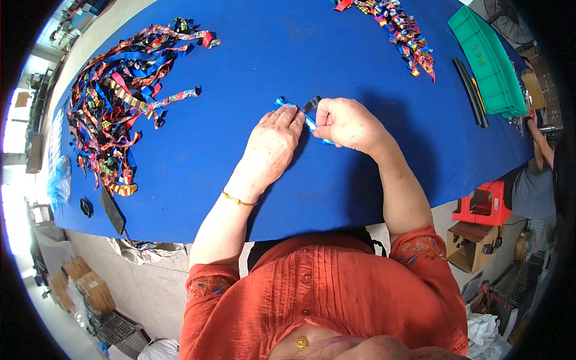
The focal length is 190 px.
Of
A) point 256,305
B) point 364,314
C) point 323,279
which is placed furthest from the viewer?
point 323,279

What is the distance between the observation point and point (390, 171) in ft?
0.817

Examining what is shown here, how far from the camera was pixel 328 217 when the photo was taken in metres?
0.350

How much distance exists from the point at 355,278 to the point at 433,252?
139 millimetres

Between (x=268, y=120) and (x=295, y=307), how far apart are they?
29.0 centimetres

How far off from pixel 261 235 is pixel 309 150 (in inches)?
7.72

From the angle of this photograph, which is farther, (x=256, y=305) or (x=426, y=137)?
(x=426, y=137)

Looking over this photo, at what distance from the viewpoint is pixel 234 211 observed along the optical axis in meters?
0.284

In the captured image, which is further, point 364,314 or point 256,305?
point 256,305

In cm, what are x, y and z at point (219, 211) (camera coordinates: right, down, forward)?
(-11.3, 6.0, 29.5)

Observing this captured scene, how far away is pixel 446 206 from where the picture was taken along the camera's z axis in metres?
1.019

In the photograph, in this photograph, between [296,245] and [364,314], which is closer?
[364,314]

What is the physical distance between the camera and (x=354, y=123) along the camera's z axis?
9.61 inches

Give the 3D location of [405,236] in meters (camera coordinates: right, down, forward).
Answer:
(0.218, 0.111, 0.272)

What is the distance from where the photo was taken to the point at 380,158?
0.246 m

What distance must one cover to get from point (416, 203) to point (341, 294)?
0.642ft

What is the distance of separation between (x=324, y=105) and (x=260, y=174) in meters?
0.157

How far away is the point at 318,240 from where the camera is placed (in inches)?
16.55

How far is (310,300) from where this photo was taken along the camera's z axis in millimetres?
214

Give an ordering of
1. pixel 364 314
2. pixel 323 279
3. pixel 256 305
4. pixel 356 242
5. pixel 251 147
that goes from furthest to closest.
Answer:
pixel 356 242, pixel 251 147, pixel 323 279, pixel 256 305, pixel 364 314

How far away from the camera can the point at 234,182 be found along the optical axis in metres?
0.283

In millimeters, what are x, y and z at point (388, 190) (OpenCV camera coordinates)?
(174, 25, 278)

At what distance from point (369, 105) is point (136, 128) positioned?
1.937 feet
